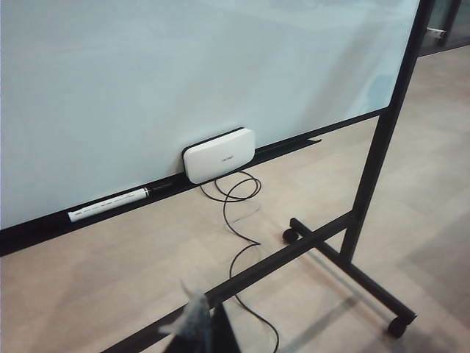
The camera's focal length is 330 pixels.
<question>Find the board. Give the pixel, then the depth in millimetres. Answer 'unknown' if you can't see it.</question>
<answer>(183, 73), 457 mm</answer>
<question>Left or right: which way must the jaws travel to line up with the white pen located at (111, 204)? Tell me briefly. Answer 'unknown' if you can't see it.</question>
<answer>Left, I think.</answer>
